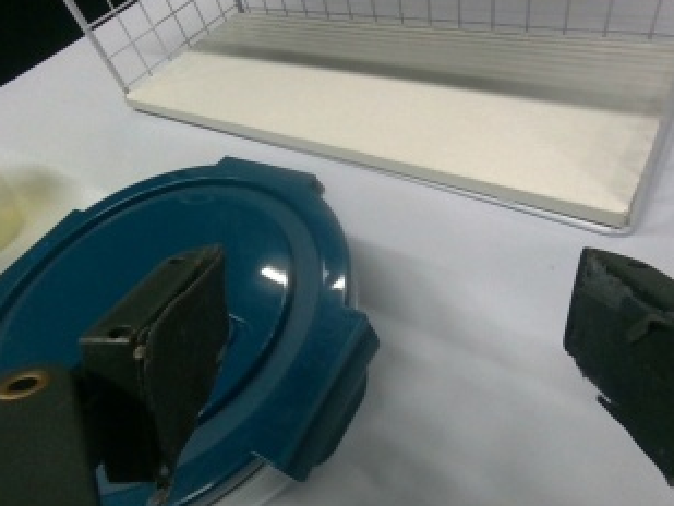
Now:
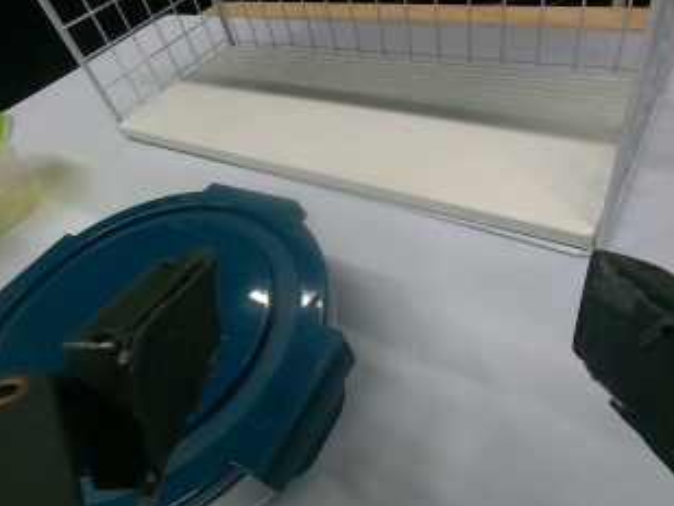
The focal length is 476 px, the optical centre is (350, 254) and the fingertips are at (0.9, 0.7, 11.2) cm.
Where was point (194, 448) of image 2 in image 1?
[211, 437]
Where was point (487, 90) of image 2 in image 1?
[511, 58]
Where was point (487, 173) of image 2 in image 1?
[512, 146]
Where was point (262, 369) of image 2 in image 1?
[283, 353]
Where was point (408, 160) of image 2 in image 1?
[429, 132]
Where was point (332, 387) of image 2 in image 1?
[355, 373]
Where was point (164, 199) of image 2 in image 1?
[174, 173]
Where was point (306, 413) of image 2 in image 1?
[330, 401]
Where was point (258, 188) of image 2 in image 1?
[274, 162]
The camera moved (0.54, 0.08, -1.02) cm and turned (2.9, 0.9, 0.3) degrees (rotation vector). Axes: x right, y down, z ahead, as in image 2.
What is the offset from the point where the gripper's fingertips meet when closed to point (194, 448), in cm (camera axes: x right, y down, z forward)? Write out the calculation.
Match in image 1: (211, 437)
Lens distortion: small
With the camera's turn undone = (211, 437) rotated by (-2.9, -0.9, -0.3) degrees = (201, 467)
Parallax in y = 467 - 448 = 19 px
Pixels from centre = 467 - 254 = 213 px
Depth = (focal length * move down - pixels from centre * move ahead) / parallax = (476 * 0.08 - 213 * (-1.02)) / 19 = (38.08 - (-217.26)) / 19 = 255.34 / 19 = 13.4 cm
Right of the camera = (x - centre x) * depth / focal length = (194 - 350) * 13.4 / 476 = -4.4 cm
Down from the camera = (y - centre y) * depth / focal length = (448 - 254) * 13.4 / 476 = 5.5 cm
From the fingertips = (right, down, depth) - fingertips = (-4.4, 5.5, 13.4) - (0.9, 0.7, 11.2) = (-5.3, 4.8, 2.2) cm
Would closing now pinch that exact spot? no
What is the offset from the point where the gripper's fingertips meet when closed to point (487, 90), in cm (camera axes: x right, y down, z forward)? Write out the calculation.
Match in image 1: (511, 58)
Lens distortion: small
With the camera's turn undone = (511, 58) rotated by (-2.9, -0.9, -0.3) degrees = (499, 86)
Parallax in x = 499 - 487 = 12 px
Pixels from centre = 499 - 350 = 149 px
Depth = (focal length * move right - pixels from centre * move ahead) / parallax = (476 * 0.54 - 149 * (-1.02)) / 12 = (257.04 - (-151.98)) / 12 = 409.02 / 12 = 34.1 cm
Right of the camera = (x - centre x) * depth / focal length = (487 - 350) * 34.1 / 476 = 9.8 cm
Down from the camera = (y - centre y) * depth / focal length = (90 - 254) * 34.1 / 476 = -11.7 cm
From the fingertips = (right, down, depth) - fingertips = (9.8, -11.7, 34.1) - (0.9, 0.7, 11.2) = (8.9, -12.4, 22.9) cm
Would closing now pinch that exact spot? no
